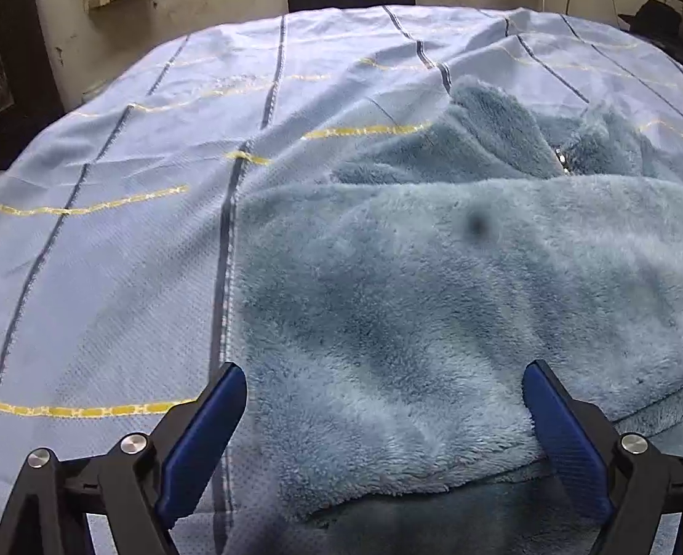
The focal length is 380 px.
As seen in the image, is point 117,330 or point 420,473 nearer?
point 420,473

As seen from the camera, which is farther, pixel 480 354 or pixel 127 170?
pixel 127 170

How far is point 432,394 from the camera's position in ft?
0.327

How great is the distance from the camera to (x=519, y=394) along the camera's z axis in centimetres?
10.0

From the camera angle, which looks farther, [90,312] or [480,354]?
[90,312]

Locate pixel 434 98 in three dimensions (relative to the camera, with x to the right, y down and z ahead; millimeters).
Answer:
(66, -132, 250)

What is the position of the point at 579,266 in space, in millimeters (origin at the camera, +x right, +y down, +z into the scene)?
(86, -3, 117)

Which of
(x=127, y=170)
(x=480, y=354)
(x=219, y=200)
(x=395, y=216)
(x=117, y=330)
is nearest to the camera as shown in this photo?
(x=480, y=354)

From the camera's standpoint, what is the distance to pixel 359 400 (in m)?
0.100

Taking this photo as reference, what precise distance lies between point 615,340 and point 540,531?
2.68 inches

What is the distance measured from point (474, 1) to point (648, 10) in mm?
705

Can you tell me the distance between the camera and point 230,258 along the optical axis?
18.6 centimetres

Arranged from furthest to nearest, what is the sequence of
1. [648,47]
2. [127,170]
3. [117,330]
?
[648,47], [127,170], [117,330]

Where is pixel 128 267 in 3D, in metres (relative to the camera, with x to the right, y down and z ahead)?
(-0.122, -0.004, 0.192)

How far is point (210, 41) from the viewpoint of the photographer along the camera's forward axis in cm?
45.4

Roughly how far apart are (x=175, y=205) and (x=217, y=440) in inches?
6.78

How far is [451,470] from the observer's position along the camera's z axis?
0.088 metres

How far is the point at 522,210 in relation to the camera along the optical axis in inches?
5.39

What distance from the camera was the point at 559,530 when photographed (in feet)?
0.277

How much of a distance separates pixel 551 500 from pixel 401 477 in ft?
0.175

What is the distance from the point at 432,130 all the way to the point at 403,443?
163 mm

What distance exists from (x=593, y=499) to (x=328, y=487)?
6.4cm

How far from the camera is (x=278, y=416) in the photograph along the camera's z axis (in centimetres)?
10.3
